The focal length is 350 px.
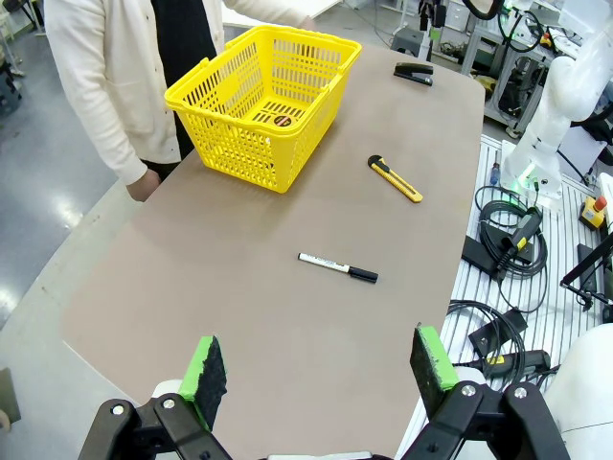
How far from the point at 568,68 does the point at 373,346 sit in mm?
772

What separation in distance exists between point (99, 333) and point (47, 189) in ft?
6.418

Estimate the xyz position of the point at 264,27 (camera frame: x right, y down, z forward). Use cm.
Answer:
(-9.2, -47.2, 69.2)

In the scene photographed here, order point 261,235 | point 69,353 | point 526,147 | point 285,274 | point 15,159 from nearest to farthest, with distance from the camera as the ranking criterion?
1. point 285,274
2. point 261,235
3. point 526,147
4. point 69,353
5. point 15,159

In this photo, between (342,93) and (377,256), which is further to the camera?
(342,93)

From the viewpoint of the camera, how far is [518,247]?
29.00 inches

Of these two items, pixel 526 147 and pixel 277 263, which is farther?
pixel 526 147

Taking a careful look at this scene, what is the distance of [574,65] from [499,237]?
0.482m

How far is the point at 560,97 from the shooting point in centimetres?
62.6

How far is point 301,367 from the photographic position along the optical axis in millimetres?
483

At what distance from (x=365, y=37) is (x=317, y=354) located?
130.92 inches

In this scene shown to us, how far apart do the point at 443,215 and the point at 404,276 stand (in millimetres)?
170

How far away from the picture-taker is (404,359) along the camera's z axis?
1.618 ft

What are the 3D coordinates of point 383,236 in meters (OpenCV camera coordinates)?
(0.142, 0.004, 0.617)

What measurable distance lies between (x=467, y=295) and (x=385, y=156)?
0.362 m

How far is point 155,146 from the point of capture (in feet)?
2.485

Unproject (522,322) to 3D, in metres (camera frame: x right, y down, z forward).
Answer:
(0.491, 0.199, 0.658)

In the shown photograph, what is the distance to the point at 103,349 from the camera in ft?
1.561

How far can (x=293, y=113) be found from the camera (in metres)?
0.796

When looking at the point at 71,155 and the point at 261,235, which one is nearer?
the point at 261,235

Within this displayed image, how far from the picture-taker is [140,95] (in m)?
0.637

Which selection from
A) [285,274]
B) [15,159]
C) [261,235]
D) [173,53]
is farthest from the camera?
[15,159]

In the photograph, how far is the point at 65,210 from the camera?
5.725ft
